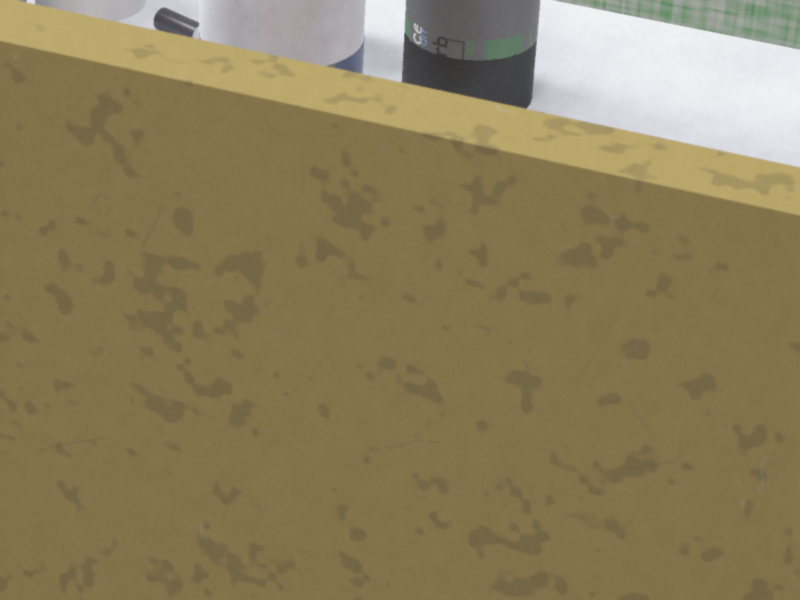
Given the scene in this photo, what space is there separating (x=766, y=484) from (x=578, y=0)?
115.8 cm

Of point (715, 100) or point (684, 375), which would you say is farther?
point (715, 100)

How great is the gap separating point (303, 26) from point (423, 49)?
29.0 cm

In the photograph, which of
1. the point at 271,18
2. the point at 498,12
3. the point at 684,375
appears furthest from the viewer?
the point at 498,12

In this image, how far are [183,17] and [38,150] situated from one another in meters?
0.91

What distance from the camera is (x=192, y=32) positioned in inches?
56.97

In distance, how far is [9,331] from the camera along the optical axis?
58.6cm

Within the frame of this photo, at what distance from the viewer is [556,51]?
1474 mm

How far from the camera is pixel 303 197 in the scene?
53.7 centimetres

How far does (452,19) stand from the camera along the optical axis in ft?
4.46

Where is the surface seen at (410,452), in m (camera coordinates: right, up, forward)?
(0.002, -0.035, 0.561)

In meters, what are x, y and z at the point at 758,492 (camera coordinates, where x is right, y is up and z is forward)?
(0.078, -0.042, 0.533)

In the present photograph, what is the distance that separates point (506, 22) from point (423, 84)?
0.06 metres

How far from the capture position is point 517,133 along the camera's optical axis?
1.706 feet

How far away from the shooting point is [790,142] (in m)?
1.39

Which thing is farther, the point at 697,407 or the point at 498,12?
the point at 498,12

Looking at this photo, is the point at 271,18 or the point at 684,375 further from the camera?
the point at 271,18

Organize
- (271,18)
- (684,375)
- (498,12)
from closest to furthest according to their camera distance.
1. (684,375)
2. (271,18)
3. (498,12)

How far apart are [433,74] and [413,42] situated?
0.02 meters

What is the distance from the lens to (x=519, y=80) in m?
1.39

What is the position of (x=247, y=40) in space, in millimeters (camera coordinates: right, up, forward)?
(-68, 116, 1099)

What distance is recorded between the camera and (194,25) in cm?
144.9

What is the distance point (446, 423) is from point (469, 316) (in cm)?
3.0
